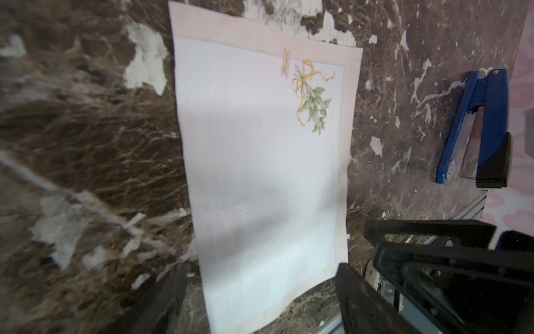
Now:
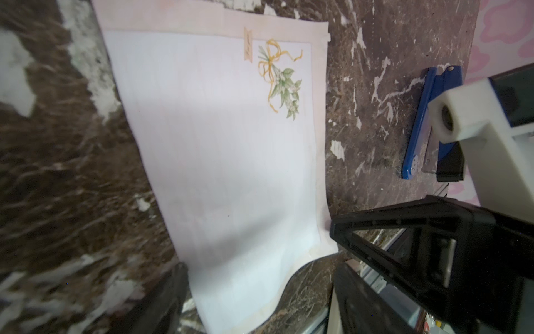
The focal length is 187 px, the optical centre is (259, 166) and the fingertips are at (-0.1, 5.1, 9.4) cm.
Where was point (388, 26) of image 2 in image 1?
[431, 29]
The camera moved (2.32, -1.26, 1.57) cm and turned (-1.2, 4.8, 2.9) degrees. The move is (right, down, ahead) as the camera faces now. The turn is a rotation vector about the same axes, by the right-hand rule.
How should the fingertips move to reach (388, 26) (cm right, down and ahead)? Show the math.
In image 1: (431, 29)
Lens distortion: small
Without the rotation = (431, 29) rotated by (1.2, -4.8, -2.9) degrees = (400, 25)
Shift in x = 400 - 388 = 12 px
Pixels from centre = 400 - 259 = 141 px
Depth = (focal length * move right - pixels from centre * move ahead) / shift = (187 * 2.32 - 141 * 1.57) / 12 = (433.84 - 221.37) / 12 = 212.47 / 12 = 17.7 cm
Right of the camera ≈ 12.2 cm
Down from the camera ≈ -12.4 cm
Offset = (right, down, depth) - fingertips = (12.2, -12.4, 17.7) - (-0.1, 5.1, 9.4) = (12.3, -17.5, 8.3) cm
If I closed now, would that point be between the fingertips? no
